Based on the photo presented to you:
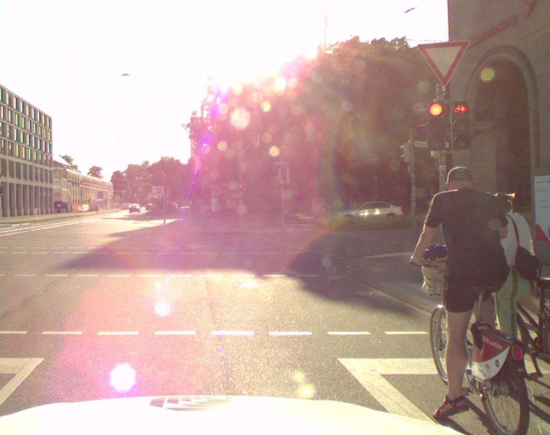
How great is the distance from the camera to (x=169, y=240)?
21.0 meters

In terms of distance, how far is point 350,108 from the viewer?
44.0 meters

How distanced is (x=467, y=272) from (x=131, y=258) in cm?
1192

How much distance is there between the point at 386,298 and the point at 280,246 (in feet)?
32.3

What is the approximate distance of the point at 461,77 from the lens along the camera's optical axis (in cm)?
1491

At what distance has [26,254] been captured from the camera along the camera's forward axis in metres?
14.9

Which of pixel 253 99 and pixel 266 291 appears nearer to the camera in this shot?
pixel 266 291

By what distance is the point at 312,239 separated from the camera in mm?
21009

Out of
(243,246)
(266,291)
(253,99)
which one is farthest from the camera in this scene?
(253,99)

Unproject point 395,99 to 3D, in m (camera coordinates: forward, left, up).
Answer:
(45.62, -9.65, 9.94)

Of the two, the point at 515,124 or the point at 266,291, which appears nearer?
the point at 266,291

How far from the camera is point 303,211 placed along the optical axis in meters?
50.1

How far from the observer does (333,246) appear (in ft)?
61.0

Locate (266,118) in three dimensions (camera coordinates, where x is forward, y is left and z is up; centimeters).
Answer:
(4726, 125, 903)

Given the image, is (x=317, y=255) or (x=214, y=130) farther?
(x=214, y=130)

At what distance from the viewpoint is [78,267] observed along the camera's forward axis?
40.0 ft

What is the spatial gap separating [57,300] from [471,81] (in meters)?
11.8

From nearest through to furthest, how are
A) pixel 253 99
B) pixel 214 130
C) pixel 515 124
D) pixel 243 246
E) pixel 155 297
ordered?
pixel 155 297
pixel 515 124
pixel 243 246
pixel 253 99
pixel 214 130

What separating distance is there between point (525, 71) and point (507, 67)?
177 centimetres

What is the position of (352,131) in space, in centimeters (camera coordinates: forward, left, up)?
(4378, -595, 704)

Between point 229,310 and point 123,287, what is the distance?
2900 millimetres

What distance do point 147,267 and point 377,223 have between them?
1560cm

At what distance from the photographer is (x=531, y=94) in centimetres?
1214
